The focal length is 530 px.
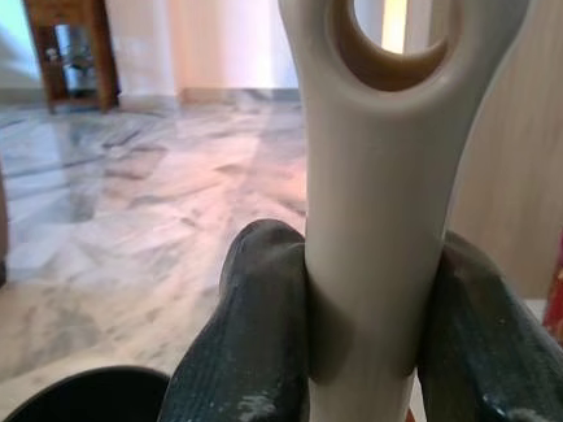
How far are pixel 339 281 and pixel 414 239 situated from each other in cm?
1.2

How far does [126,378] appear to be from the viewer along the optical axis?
840 mm

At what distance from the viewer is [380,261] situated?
72mm

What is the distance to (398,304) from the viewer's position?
78mm

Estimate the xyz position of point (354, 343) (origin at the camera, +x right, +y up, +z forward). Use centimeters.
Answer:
(1.1, -2.0, 8.0)

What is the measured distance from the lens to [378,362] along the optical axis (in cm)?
8.5

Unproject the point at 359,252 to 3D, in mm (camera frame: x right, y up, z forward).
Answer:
(11, -6, 72)

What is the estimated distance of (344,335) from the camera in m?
0.079

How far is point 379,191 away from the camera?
0.068 m

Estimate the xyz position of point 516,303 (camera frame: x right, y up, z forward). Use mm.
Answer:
(36, -14, 78)

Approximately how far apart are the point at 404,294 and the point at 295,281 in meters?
0.016

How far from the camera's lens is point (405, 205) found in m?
0.069

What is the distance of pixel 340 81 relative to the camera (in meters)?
0.062

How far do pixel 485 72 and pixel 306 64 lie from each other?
0.070ft

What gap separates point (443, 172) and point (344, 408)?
0.045 meters

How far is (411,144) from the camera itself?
65 millimetres

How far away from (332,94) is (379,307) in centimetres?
3.2
